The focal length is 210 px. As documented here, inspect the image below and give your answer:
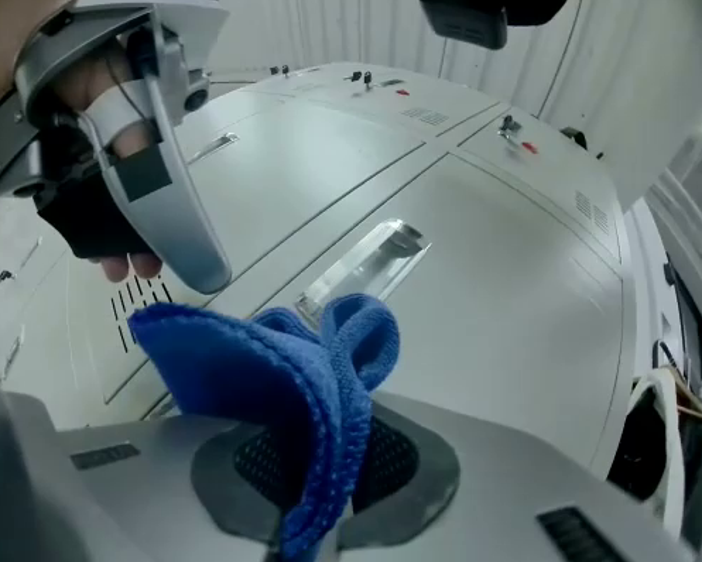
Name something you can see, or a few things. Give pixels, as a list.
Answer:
- blue cloth (287,383)
- clear bar handle (359,264)

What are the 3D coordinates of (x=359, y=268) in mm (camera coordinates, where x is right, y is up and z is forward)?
(6, 8, 150)

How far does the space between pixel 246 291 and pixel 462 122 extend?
1.340 feet

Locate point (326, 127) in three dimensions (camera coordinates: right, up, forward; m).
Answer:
(-0.030, 0.214, 0.258)

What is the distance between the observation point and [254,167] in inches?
8.36

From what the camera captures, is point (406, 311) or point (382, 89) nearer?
point (406, 311)

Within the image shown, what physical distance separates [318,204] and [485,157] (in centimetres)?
23.2

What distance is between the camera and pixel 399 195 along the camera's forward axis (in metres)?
0.188

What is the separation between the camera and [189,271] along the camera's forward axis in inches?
3.53

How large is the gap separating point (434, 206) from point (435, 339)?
0.119 m

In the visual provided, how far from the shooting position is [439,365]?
12.0 centimetres

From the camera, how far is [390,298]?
0.140m

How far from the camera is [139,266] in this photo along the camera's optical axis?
0.089m

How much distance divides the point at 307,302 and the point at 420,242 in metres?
0.097

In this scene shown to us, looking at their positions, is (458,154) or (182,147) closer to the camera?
(458,154)

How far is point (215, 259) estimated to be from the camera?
94 millimetres

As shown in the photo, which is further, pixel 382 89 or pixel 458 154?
pixel 382 89

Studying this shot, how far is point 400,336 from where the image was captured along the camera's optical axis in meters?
0.128
